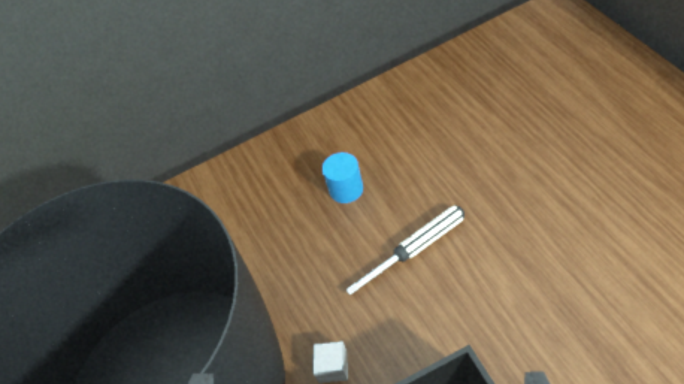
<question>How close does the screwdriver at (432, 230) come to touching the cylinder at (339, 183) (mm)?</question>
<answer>77</answer>
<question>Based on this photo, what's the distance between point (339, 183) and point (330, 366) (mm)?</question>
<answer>184</answer>
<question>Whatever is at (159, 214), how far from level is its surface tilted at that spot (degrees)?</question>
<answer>89</answer>
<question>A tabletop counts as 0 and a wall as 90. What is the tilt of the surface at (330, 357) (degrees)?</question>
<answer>0</answer>
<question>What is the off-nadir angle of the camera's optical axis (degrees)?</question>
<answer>39</answer>
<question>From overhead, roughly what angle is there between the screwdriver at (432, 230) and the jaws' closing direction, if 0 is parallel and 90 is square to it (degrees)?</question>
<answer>36</answer>
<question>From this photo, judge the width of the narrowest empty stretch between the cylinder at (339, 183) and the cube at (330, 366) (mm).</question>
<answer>162</answer>
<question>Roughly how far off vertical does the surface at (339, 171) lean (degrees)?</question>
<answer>89</answer>
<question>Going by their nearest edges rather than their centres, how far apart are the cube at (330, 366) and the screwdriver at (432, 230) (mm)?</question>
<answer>53</answer>
